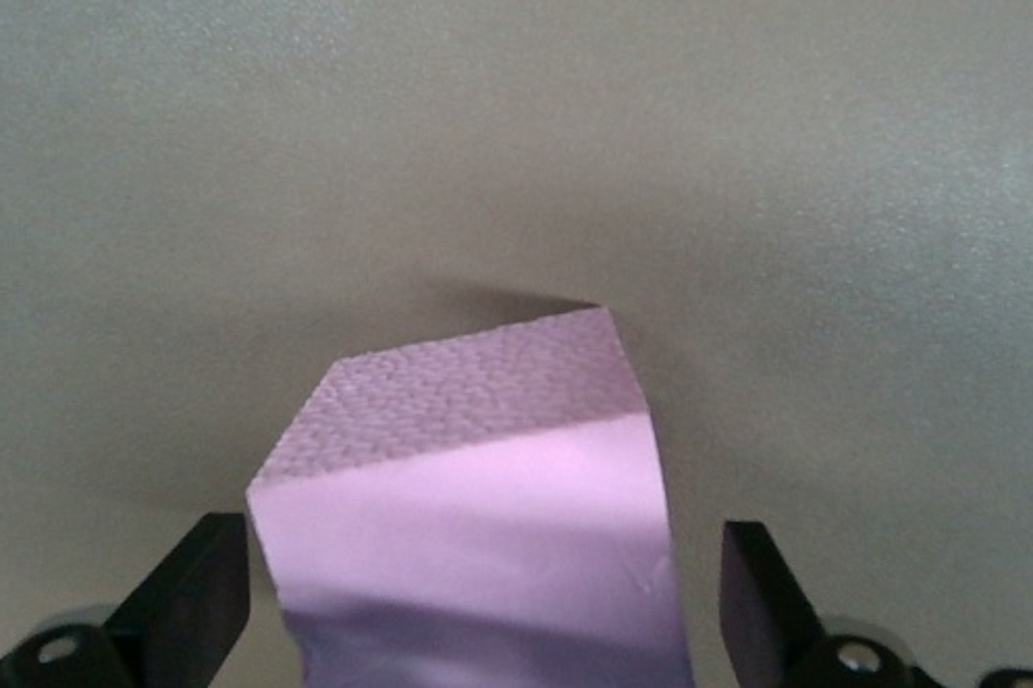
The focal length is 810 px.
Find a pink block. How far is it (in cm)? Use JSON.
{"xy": [458, 501], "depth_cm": 11.6}
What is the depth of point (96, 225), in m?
0.169
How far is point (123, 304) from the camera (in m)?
0.172
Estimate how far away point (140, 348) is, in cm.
17.4
